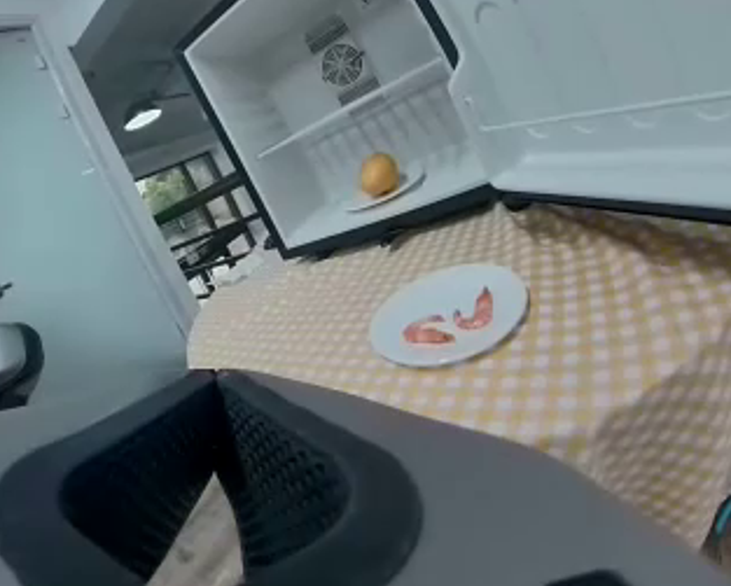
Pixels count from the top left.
1. How far does point (274, 38) sit from point (124, 335)?
a. 3368 mm b. 1621 mm c. 7001 mm
b.
2. What is the distance between point (197, 3) and point (360, 243), measured point to point?
a. 1640 mm b. 756 mm c. 3561 mm
c.
3. Which one is closer up, point (234, 136) or point (22, 17)?
a. point (22, 17) b. point (234, 136)
b.
4. how far away is point (274, 38) from the camera in this shot
a. 97 mm b. 178 mm c. 599 mm d. 326 mm
c.
